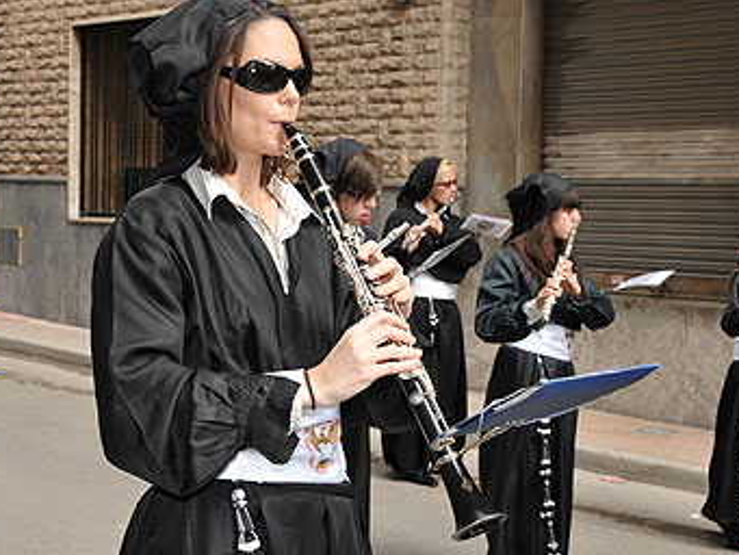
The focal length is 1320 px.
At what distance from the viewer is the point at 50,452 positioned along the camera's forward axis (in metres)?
8.76

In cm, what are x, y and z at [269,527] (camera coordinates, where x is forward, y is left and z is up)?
(252, 19, -48)

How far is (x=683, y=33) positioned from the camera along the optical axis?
35.0 ft

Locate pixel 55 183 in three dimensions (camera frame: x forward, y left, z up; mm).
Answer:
(15408, 3713, 1116)

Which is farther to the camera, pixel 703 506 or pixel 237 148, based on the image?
pixel 703 506

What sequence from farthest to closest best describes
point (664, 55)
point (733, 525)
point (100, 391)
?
point (664, 55), point (733, 525), point (100, 391)

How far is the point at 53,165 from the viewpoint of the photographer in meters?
15.5

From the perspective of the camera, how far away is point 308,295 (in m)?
2.64

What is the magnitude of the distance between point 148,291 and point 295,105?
1.60ft

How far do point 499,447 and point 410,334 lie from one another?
3.81 meters

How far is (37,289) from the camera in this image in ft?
51.6

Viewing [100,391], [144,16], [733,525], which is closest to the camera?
[100,391]

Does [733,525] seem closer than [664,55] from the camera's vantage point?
Yes

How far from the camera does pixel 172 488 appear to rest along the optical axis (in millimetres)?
2425

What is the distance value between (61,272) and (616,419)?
7.46 metres

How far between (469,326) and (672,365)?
6.52 feet

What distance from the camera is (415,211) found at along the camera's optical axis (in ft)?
29.8

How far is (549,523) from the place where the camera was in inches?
241

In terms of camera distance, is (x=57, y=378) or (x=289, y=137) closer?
(x=289, y=137)

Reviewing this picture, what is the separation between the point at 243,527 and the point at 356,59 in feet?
32.6

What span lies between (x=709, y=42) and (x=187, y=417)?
8958mm

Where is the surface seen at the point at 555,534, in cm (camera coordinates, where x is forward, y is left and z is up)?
(616, -85, -117)

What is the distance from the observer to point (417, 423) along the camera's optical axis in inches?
102
